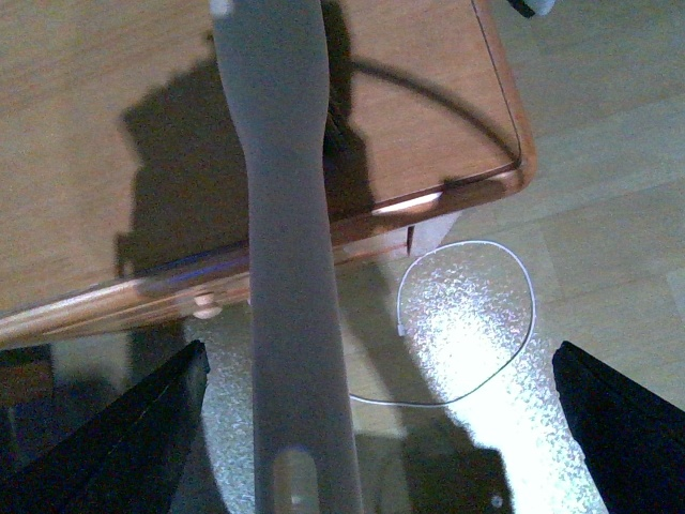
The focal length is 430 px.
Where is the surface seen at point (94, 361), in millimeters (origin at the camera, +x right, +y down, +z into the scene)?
(-445, 178, 759)

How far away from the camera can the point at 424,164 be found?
17.8cm

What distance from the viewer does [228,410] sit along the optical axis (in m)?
0.71

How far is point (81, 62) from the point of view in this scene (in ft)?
0.68

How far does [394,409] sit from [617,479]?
2.023ft

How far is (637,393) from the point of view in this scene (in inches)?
3.12

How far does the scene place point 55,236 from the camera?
204 millimetres

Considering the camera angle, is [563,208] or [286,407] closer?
[286,407]

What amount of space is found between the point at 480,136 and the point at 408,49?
0.160 feet

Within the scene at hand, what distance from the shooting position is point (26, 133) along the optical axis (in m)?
0.21

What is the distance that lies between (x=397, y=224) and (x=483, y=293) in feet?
1.70

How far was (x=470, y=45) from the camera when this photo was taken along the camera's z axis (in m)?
0.18

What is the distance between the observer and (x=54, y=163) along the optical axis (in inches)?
8.16

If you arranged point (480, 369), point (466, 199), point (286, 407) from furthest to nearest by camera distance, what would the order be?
point (480, 369) → point (466, 199) → point (286, 407)

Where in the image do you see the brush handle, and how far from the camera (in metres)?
(284, 269), 0.108 metres

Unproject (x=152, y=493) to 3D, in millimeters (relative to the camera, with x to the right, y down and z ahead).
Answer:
(-35, 42, 78)

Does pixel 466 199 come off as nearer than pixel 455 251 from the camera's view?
Yes

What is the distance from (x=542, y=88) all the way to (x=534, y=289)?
33.4 centimetres
